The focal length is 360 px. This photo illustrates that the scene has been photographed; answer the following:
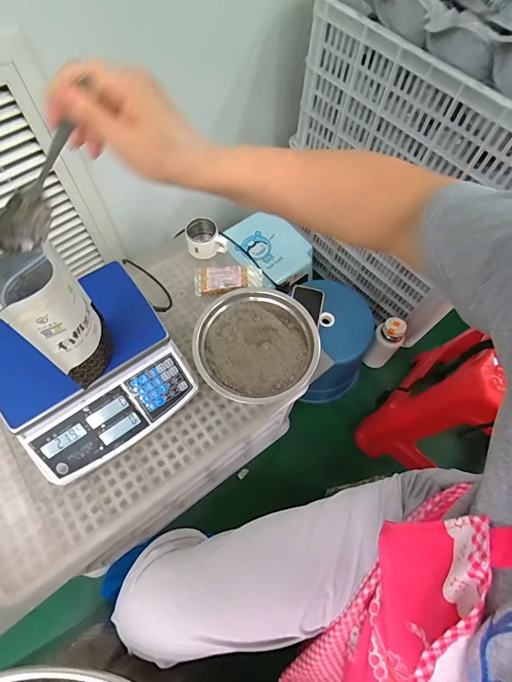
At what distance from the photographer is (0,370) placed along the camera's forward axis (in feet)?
1.776

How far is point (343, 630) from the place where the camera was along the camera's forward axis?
439mm

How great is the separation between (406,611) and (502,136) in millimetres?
683

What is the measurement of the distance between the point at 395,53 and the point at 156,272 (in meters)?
0.601

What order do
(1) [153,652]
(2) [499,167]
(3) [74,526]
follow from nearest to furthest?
(1) [153,652] < (3) [74,526] < (2) [499,167]

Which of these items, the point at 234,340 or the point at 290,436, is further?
the point at 290,436

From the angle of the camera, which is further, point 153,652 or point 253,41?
point 253,41

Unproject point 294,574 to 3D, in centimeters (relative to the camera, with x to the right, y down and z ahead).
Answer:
(4.7, 28.0, 43.3)

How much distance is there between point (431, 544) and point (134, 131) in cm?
40.8

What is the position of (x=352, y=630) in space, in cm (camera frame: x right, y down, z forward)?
(11.7, 35.2, 43.8)

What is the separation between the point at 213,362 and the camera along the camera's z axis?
648 millimetres

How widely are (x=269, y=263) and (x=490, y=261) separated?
0.766 meters

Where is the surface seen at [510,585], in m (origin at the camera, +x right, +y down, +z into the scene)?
(0.160, 0.154, 0.227)

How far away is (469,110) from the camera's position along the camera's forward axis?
58.1 centimetres

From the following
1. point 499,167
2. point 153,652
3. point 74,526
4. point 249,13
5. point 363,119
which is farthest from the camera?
point 249,13

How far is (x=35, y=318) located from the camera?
389mm

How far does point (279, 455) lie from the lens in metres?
1.002

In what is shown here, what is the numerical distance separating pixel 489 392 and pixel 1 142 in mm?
897

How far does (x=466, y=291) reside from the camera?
0.285 metres

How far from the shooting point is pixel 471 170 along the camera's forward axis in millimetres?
655

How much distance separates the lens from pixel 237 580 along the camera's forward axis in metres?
0.426

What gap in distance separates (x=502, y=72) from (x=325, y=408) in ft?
2.637
